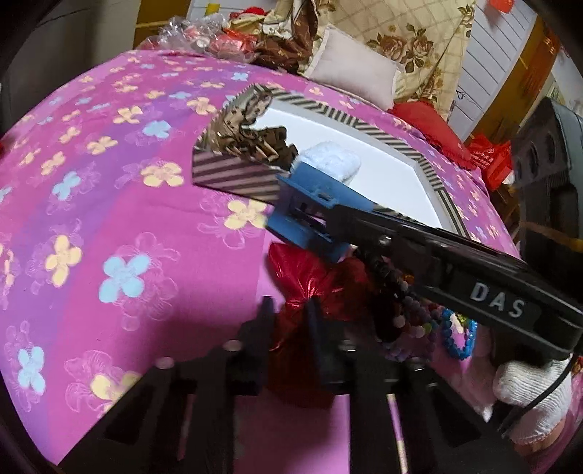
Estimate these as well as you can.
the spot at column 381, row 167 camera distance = 0.31 m.
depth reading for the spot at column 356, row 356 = 0.07 m.
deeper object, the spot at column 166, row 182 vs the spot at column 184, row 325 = The spot at column 166, row 182.
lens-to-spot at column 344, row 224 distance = 0.12 m.
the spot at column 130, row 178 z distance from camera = 0.16 m.
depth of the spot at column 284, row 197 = 0.16 m.
